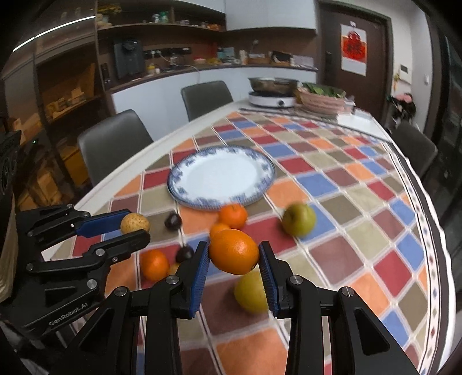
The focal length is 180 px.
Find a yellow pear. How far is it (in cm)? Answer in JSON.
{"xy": [250, 292], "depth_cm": 14.9}
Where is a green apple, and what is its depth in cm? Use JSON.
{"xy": [299, 220], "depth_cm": 21.4}
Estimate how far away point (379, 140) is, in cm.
51.4
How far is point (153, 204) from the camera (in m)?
0.310
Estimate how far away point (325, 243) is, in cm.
22.5
